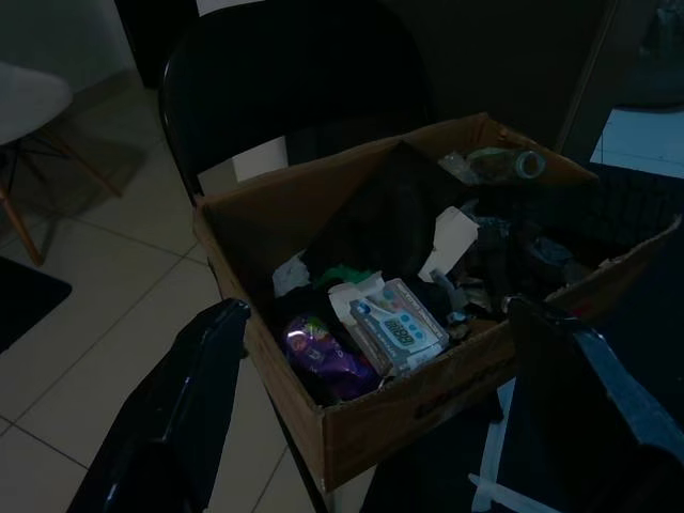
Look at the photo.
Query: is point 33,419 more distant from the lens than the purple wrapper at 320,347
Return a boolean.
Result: True
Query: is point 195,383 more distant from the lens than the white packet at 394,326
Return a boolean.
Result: False
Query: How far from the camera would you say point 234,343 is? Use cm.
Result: 9.9 cm
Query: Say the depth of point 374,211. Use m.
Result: 0.571 m
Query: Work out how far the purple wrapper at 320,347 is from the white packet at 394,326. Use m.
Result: 0.072 m
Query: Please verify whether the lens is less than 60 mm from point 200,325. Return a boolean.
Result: False
